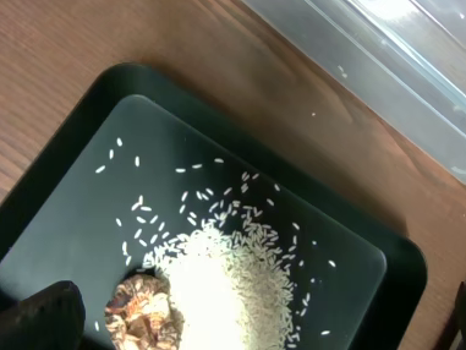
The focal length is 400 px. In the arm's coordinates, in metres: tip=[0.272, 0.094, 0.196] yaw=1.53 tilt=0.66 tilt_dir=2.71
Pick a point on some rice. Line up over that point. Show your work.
Rice: pixel (233, 294)
Where the gripper would land: (189, 245)
Offset right in the picture ≈ 0.032 m
Offset up in the picture ≈ -0.035 m
Picture right, in the arm's axes = (cos(yaw), sin(yaw)) = (cos(1.53), sin(1.53)) = (0.041, 0.999)
Picture up, in the arm's axes = (-sin(yaw), cos(yaw)) = (-0.999, 0.041)
Move = offset right × picture right + offset up × picture up = 0.032 × (0.041, 0.999) + (-0.035) × (-0.999, 0.041) = (0.036, 0.031) m
New position = tip + move = (0.272, 0.094) + (0.036, 0.031) = (0.308, 0.125) m
Length of the move = √(0.036² + 0.031²) = 0.048 m
Lined up before moving (within 0.02 m)? 0.048 ≥ 0.02, so no
